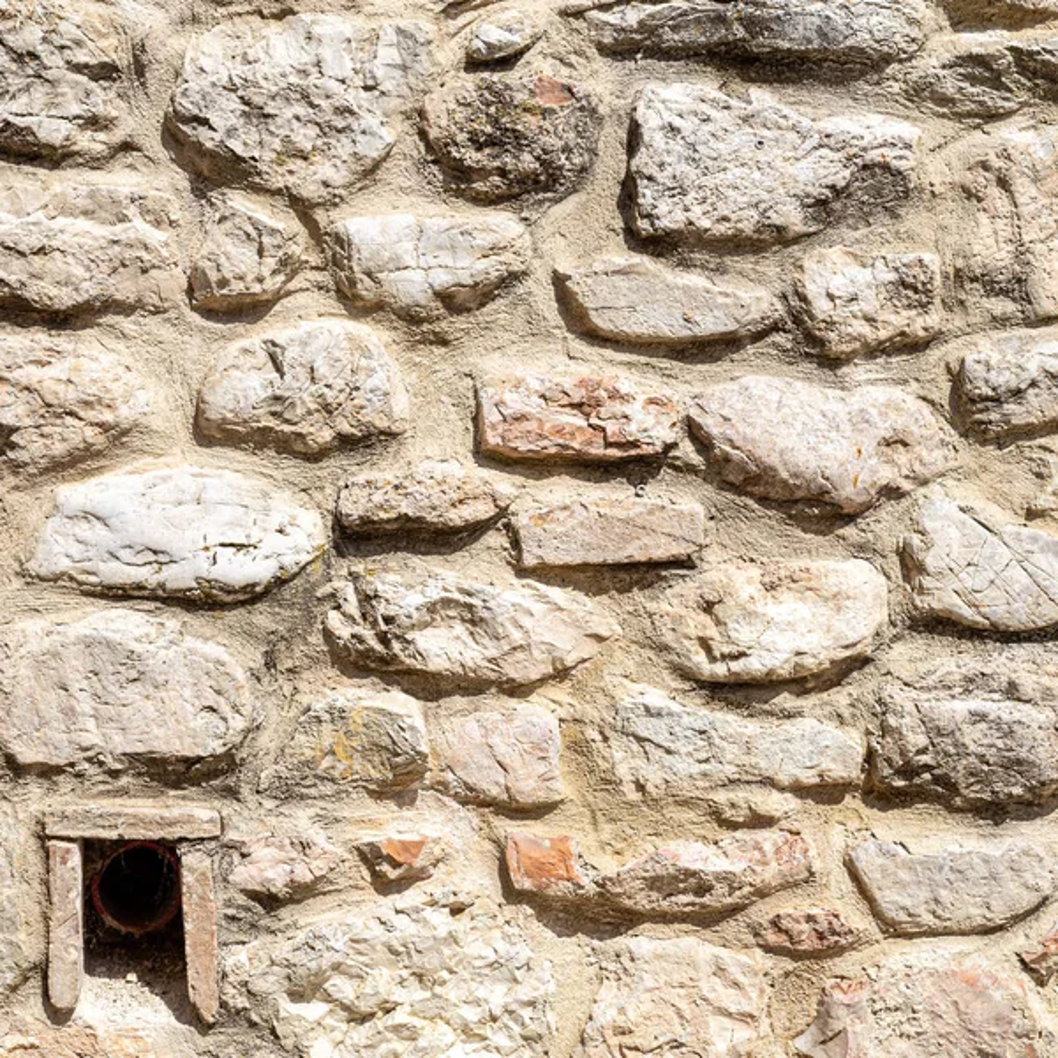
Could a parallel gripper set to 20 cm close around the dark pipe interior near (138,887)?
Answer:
Yep.
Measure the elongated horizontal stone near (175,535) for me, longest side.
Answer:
In real life, the elongated horizontal stone near (175,535) is about 30 cm long.
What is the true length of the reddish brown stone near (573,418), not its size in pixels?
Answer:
The actual length of the reddish brown stone near (573,418) is close to 22 cm.
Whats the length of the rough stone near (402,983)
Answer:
The span of the rough stone near (402,983) along its longest direction is 36 cm.
